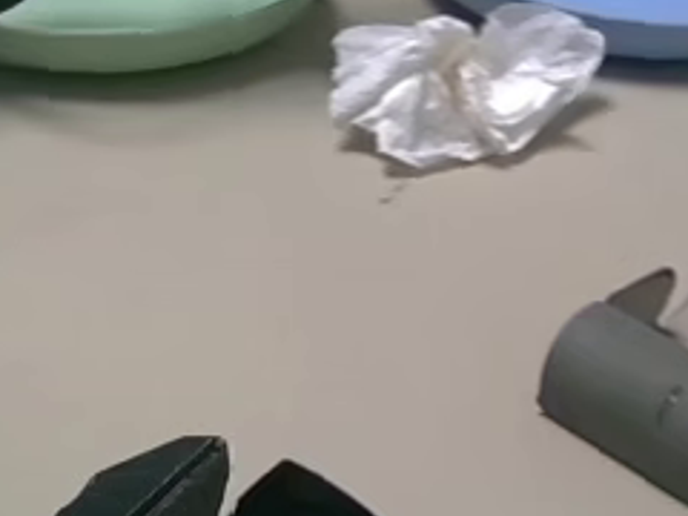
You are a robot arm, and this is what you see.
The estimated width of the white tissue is 4.8 centimeters.
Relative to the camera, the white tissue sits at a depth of 39.2 centimeters.
